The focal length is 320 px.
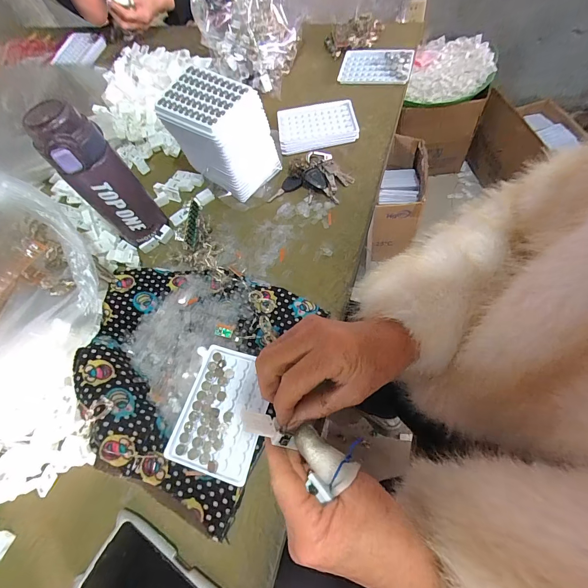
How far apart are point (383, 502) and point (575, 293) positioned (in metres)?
0.174

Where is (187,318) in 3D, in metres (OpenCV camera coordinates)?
(-0.143, 0.032, 0.431)

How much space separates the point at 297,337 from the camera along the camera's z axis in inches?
9.71

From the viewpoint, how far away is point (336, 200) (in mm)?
484

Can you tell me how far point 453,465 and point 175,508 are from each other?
27.7 cm

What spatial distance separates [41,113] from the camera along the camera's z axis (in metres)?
0.347

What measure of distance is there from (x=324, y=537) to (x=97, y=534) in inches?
11.58

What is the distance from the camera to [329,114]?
551mm

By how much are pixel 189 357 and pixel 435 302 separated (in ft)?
0.949

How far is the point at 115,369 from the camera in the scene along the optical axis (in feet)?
1.245

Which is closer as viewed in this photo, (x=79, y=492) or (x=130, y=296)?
(x=79, y=492)

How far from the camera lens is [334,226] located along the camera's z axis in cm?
46.4

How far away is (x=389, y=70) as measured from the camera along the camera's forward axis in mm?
594

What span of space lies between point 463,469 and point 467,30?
1.722 meters

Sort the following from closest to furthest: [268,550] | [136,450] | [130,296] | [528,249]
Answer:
[528,249] < [268,550] < [136,450] < [130,296]

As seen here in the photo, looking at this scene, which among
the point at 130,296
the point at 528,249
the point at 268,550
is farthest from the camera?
the point at 130,296

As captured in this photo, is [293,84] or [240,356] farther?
[293,84]

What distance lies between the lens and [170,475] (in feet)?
1.122

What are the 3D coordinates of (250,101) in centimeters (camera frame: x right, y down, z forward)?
(-6.0, -26.1, 43.7)

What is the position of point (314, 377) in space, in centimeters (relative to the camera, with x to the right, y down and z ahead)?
(1.4, 5.9, 22.6)

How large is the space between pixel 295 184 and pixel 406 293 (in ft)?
1.040

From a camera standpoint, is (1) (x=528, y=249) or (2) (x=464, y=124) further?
(2) (x=464, y=124)

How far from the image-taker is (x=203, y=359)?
39.2 cm
